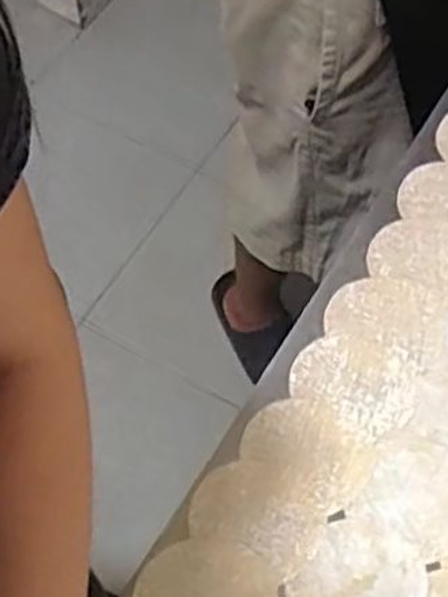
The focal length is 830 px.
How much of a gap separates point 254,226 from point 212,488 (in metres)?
0.668

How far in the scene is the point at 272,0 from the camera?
0.883 metres

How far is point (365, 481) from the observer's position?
1.782 feet

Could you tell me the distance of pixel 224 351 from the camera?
1444mm

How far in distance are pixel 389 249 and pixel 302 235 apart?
0.469 metres

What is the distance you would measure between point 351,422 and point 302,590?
0.392ft

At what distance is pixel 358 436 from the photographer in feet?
1.831

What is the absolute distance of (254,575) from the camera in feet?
1.672

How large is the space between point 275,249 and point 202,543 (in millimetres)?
688

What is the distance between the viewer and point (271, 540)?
521mm

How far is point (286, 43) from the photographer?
0.893 meters

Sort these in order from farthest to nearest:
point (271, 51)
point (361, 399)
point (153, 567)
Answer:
point (271, 51)
point (361, 399)
point (153, 567)

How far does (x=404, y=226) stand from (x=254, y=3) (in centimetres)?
38.3

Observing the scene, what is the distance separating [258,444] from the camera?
554 mm

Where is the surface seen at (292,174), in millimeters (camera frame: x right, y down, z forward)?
(86, -153, 1056)

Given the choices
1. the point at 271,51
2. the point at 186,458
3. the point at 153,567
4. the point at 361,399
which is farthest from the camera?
the point at 186,458

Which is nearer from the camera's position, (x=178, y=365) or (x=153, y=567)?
(x=153, y=567)

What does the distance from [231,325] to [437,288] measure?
0.835 m

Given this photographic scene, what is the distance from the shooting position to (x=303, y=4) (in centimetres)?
84.3

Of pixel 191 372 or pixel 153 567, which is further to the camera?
pixel 191 372

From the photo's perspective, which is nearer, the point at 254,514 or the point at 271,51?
the point at 254,514

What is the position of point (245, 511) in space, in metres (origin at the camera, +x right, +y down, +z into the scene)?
(0.014, 0.138, 0.530)

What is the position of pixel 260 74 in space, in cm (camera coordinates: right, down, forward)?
(4.1, -24.9, 95.9)
